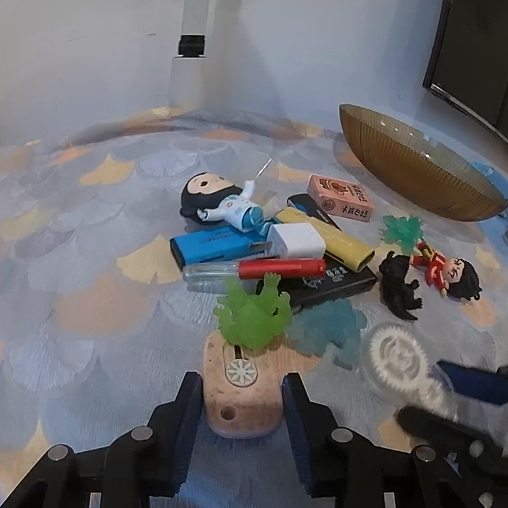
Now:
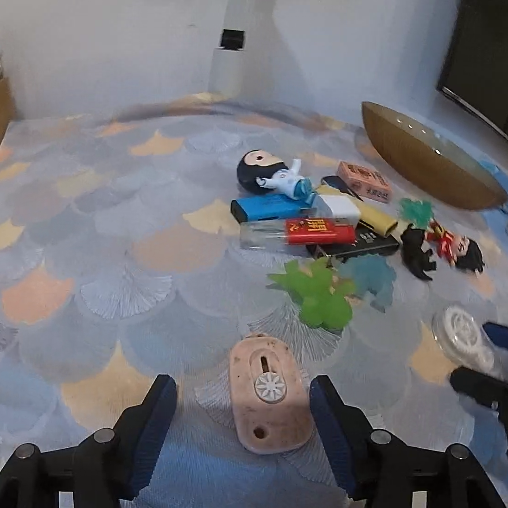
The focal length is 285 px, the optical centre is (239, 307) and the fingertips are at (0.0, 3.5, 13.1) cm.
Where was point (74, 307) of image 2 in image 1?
[3, 375]
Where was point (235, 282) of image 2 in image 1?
[161, 348]
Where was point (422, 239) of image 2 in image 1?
[407, 268]
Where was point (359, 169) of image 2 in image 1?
[334, 184]
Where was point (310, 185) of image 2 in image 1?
[262, 214]
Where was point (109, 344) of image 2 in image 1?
[30, 418]
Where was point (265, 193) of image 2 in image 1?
[212, 226]
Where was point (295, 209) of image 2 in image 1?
[245, 245]
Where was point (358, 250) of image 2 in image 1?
[321, 294]
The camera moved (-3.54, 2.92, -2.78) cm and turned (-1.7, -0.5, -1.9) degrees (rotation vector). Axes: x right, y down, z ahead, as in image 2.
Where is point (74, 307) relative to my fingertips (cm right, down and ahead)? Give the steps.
Same point in image 1: (3, 375)
Lens distortion: too large to triangulate
Estimated depth ~ 13.9 cm
Right of the camera ~ -9.1 cm
Down from the camera ~ 0.0 cm
From the fingertips = (right, down, depth) - fingertips = (-9.1, 0.0, 13.9) - (0.0, 3.5, 13.1) = (-9.1, -3.5, 0.8) cm
Would the fingertips close on that exact spot? no
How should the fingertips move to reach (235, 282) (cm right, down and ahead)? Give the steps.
Same point in image 1: (161, 348)
Lens distortion: small
Without the rotation = (161, 348) rotated by (1.7, 0.5, 1.9) degrees = (163, 337)
Shift in x = 163 - 235 = -72 px
Pixels from centre = 163 - 239 = -76 px
Depth = (focal length * move right - pixels from centre * move ahead) / shift = (285 * (-3.54) - (-76) * (-2.78)) / (-72) = (-1008.9 - 211.28) / (-72) = -1220.18 / (-72) = 16.9 cm
Right of the camera = (x - centre x) * depth / focal length = (235 - 239) * 16.9 / 285 = -0.2 cm
Down from the camera = (y - centre y) * depth / focal length = (282 - 307) * 16.9 / 285 = -1.5 cm
From the fingertips = (right, down, depth) - fingertips = (-0.2, -1.5, 16.9) - (0.0, 3.5, 13.1) = (-0.2, -5.0, 3.8) cm
Would the fingertips close on that exact spot? no
